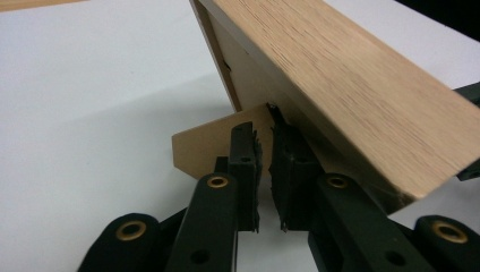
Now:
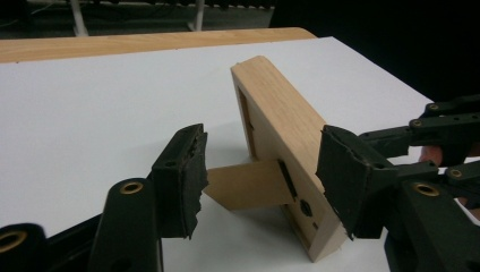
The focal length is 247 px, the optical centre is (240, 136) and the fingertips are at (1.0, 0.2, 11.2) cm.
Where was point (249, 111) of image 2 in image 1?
[221, 43]
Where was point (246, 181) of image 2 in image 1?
[222, 142]
